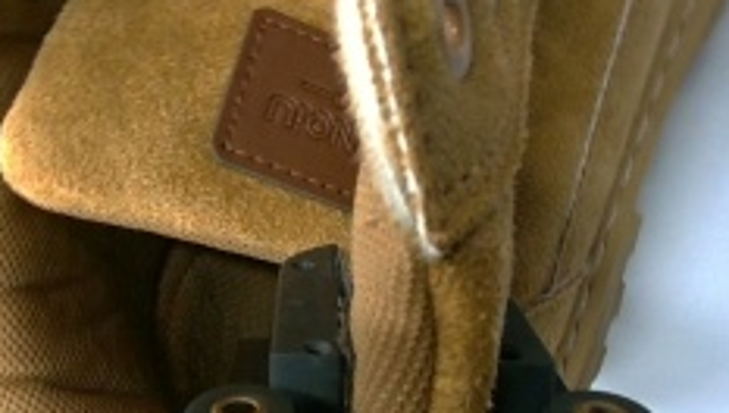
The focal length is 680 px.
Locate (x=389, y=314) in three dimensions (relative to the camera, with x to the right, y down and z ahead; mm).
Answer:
(3, 12, 75)

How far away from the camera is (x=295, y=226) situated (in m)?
0.132

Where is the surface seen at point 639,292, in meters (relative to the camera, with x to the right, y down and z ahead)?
(0.091, 0.029, 0.228)

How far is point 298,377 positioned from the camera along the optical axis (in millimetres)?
78

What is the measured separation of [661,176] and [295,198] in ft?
0.443

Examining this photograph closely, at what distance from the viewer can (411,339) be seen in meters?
0.074

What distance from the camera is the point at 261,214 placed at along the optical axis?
0.131m

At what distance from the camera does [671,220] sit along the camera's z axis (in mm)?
218

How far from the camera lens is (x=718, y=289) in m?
0.212

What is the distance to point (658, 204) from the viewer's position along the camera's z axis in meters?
0.220

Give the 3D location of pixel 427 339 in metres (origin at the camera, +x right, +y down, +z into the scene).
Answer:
(0.007, 0.015, 0.075)

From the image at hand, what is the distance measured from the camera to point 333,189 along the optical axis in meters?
0.139

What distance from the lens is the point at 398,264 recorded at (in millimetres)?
74
